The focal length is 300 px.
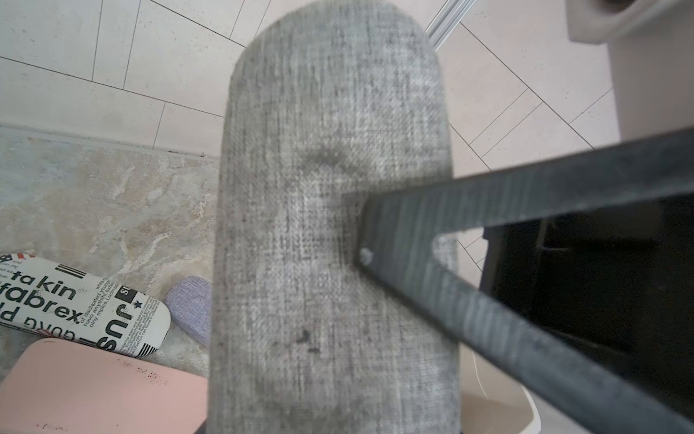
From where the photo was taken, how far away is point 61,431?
0.20 metres

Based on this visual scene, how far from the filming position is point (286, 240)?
6.3 centimetres

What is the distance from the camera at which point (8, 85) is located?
1.116 feet

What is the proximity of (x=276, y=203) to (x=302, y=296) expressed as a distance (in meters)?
0.02

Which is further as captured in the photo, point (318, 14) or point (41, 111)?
point (41, 111)

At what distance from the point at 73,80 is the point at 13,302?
0.953 feet

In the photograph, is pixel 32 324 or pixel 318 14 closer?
pixel 318 14

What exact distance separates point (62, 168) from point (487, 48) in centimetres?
74.2

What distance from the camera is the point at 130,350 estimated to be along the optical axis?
0.864 ft

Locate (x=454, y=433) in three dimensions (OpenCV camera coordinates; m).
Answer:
(0.023, 0.045, 0.064)

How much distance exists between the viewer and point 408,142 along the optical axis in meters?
0.07

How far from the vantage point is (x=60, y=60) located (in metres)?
0.36

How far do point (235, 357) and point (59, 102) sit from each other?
51.4 cm

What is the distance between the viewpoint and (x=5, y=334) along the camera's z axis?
0.749 feet

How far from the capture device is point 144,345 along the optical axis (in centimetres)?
27.2

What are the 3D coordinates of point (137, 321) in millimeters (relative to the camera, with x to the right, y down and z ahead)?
(-213, 99, 274)

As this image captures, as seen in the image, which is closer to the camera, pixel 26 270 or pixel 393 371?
pixel 393 371

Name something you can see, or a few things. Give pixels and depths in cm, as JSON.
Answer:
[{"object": "grey case", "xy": [331, 244], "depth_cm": 6.3}]
